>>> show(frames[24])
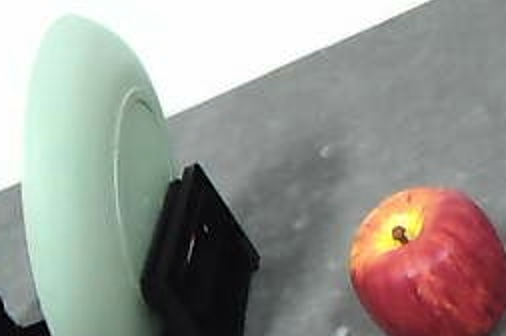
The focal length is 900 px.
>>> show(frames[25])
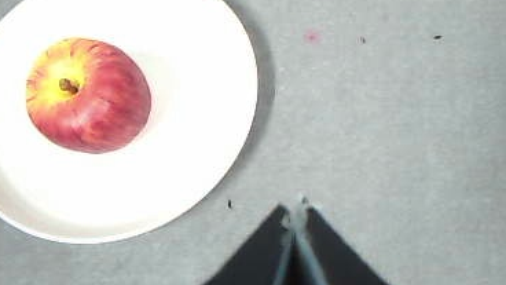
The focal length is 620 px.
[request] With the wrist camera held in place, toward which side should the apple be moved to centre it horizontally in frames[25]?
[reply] right
